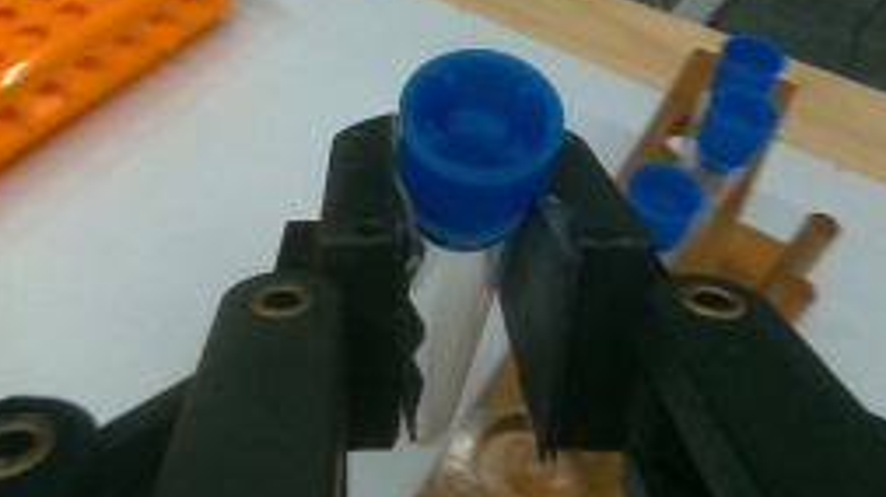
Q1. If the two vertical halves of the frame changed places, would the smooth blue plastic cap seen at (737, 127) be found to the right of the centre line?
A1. no

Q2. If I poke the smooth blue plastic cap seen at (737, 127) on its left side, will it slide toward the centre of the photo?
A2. no

